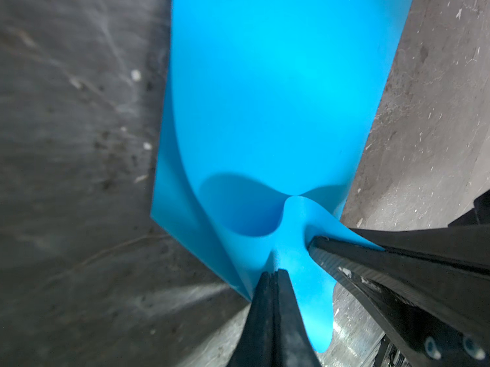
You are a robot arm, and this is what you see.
find the forward offset of the bright blue paper @ (284,46) from the fingertips along the tool axis
Reply in plain English.
1.2 centimetres or so.
Self-check: in my camera frame, up or down to aim at the bright blue paper @ (284,46)? Reply in plain English.
Move the hand up.
Which way, and how far, should the hand shift sideways to be centered on the bright blue paper @ (284,46)? Reply in plain English.
About 0.4 centimetres right, I think.
